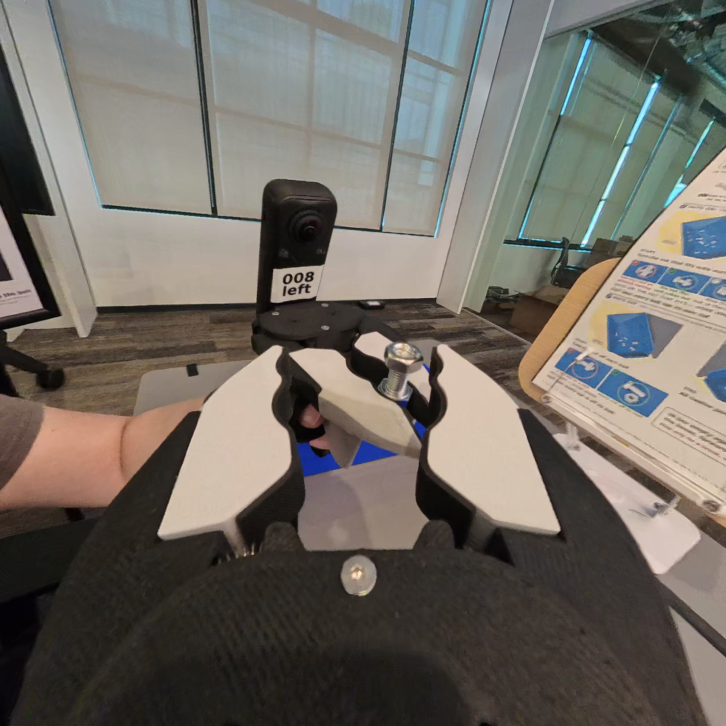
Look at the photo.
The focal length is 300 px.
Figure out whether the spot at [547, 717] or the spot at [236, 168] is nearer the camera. spot at [547, 717]
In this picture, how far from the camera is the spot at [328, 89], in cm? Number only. 235
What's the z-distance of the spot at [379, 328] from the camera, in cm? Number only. 22
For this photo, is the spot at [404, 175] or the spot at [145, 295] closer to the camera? spot at [145, 295]
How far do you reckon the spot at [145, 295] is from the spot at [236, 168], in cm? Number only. 122
